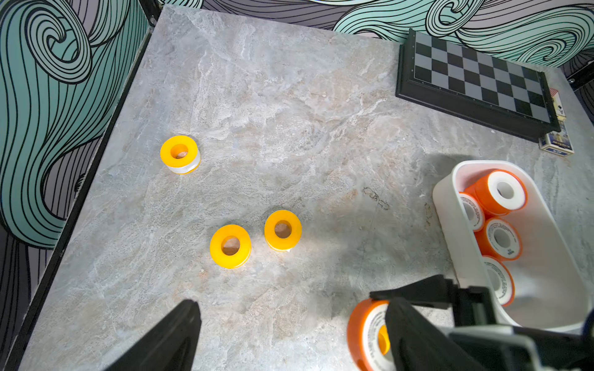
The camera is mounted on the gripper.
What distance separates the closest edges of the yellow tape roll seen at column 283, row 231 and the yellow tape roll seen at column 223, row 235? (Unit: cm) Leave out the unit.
2
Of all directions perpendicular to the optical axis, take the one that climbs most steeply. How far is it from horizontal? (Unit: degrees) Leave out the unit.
24
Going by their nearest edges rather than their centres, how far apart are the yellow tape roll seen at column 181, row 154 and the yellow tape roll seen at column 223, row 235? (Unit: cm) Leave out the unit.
12
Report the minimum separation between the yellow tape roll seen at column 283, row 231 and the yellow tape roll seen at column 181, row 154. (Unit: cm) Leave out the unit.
16
